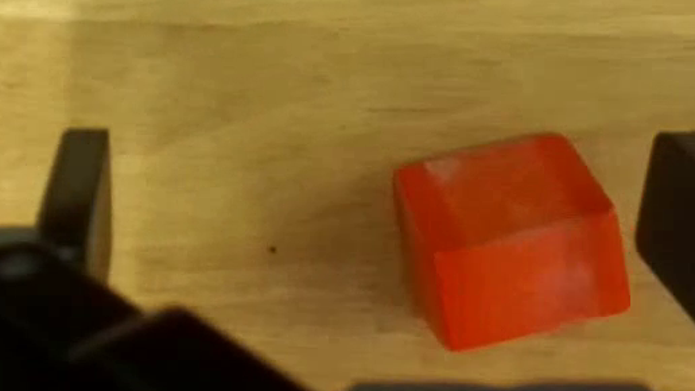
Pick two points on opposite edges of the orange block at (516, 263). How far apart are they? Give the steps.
Actual size: about 4.2 cm
Edge pixels: (489, 144), (533, 332)
Apparent size = sqrt((533 - 489)^2 + (332 - 144)^2) = 193 px
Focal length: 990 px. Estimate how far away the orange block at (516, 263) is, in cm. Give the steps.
Distance from the camera = focal length * actual size / apparent size = 990 * 4.2 / 193 = 21.5 cm
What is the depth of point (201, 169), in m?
0.238
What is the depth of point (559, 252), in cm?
20.3
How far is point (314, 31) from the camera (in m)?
0.229
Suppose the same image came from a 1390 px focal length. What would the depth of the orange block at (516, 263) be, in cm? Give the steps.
Distance from the camera = focal length * actual size / apparent size = 1390 * 4.2 / 193 = 30.2 cm
